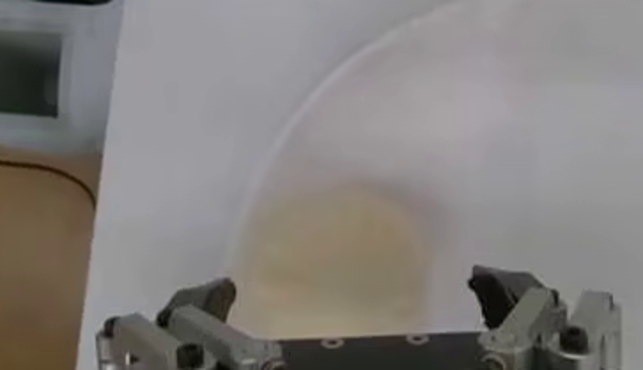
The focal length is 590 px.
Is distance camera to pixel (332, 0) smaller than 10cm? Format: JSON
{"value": false}
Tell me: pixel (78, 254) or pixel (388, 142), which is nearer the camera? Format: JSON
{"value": "pixel (388, 142)"}
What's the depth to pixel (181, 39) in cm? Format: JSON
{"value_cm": 29.5}
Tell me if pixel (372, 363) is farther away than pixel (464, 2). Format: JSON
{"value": false}
